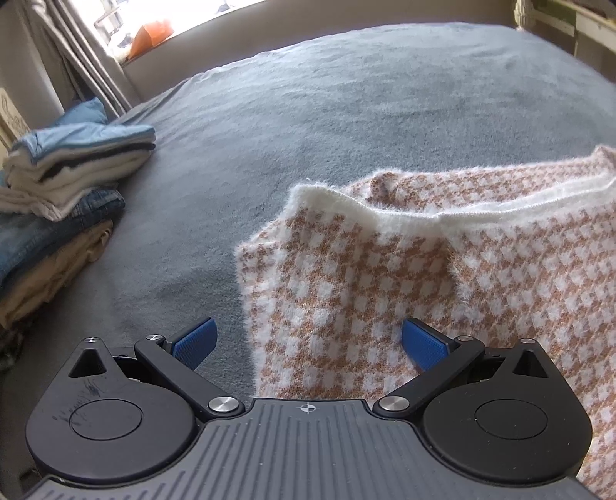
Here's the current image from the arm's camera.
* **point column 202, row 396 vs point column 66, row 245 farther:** point column 66, row 245
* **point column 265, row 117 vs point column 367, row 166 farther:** point column 265, row 117
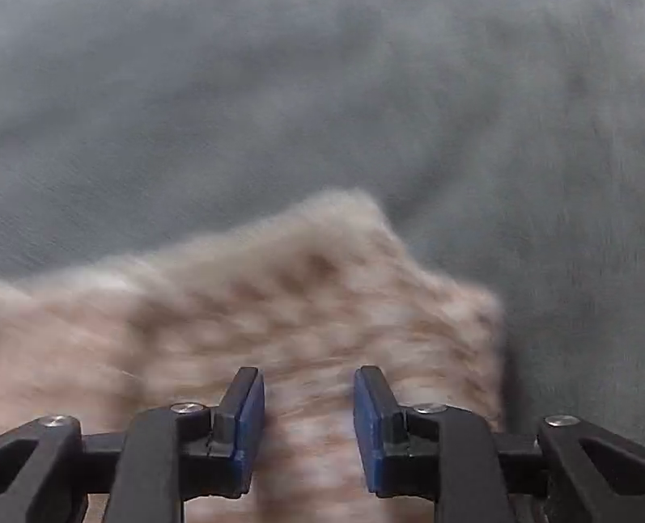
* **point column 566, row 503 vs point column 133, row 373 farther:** point column 133, row 373
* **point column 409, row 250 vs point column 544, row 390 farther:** point column 409, row 250
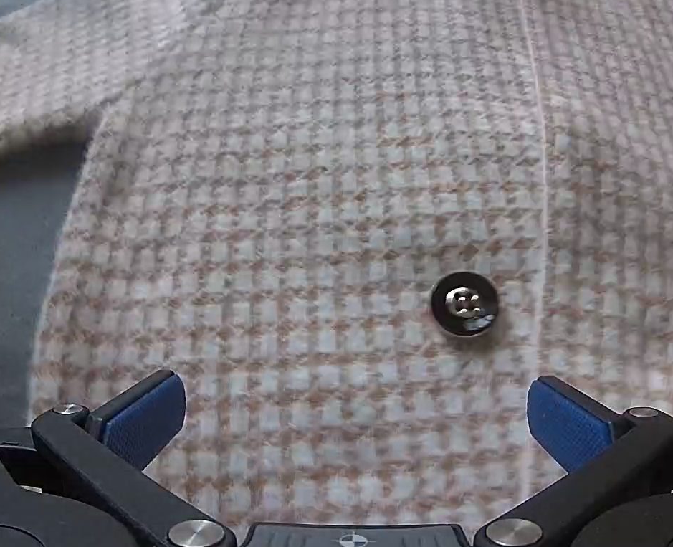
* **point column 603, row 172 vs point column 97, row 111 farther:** point column 97, row 111
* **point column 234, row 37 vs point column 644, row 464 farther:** point column 234, row 37
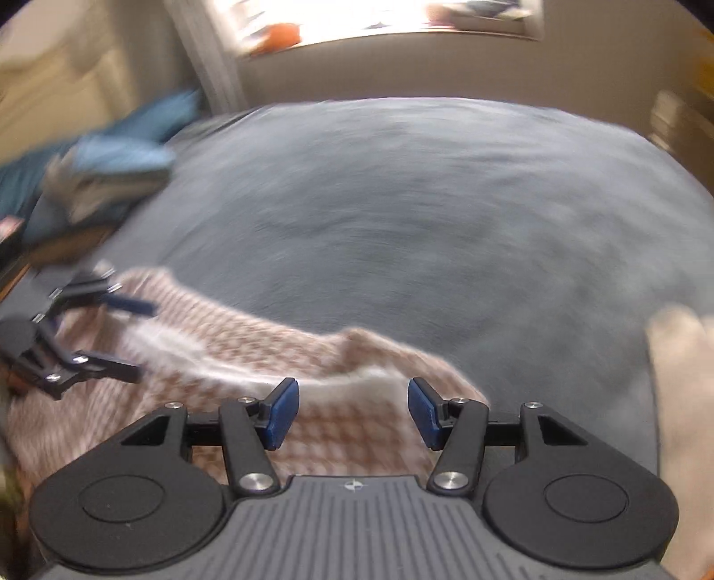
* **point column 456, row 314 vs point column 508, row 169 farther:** point column 508, row 169
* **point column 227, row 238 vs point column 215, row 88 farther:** point column 215, row 88
